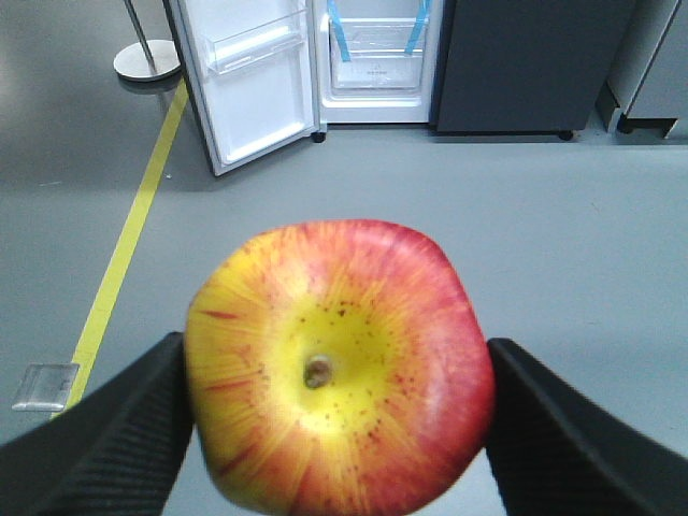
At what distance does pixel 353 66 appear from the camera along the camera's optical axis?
1.693m

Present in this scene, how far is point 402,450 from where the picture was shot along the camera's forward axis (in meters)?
0.097

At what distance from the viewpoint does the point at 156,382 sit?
10.0cm

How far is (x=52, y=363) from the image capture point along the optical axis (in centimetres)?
126.1

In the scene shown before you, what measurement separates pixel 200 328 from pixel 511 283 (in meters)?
1.352

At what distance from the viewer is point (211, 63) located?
132.2cm

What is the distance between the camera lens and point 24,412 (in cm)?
118.3

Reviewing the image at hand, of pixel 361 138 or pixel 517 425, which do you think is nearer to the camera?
pixel 517 425

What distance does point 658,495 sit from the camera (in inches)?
2.49

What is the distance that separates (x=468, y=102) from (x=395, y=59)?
10.46 inches

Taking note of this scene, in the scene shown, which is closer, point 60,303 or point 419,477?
point 419,477

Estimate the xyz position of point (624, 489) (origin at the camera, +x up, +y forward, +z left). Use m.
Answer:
(-0.030, 0.065, -0.034)

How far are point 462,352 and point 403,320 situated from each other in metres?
0.013

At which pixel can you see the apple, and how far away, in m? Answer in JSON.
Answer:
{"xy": [342, 323], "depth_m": 0.104}

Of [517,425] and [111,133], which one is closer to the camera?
[517,425]

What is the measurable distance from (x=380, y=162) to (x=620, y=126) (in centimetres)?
80.1

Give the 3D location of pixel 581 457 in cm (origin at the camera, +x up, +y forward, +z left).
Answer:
(-3.0, 7.5, -3.3)

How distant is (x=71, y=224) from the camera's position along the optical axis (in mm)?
1558
